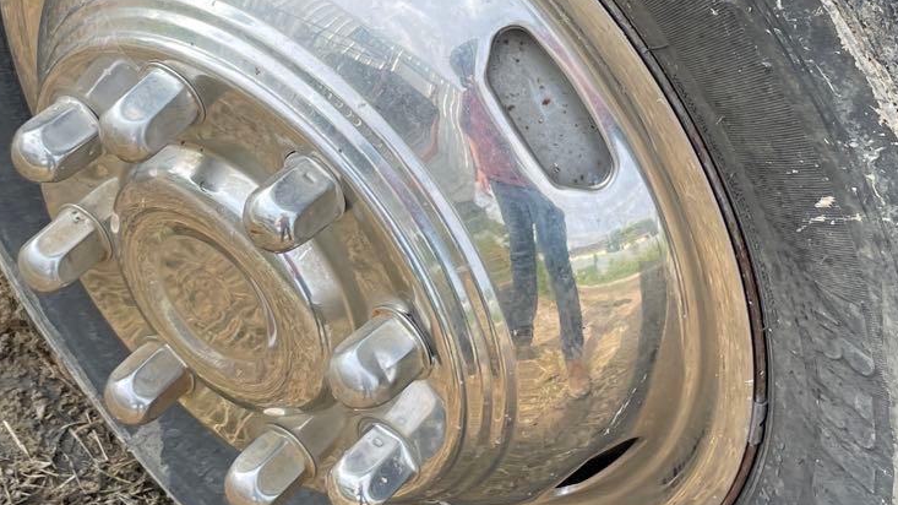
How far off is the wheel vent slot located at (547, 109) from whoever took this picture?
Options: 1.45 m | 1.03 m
1.03 m

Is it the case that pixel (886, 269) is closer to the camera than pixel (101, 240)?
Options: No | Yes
Yes

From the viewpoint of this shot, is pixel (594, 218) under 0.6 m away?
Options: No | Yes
No

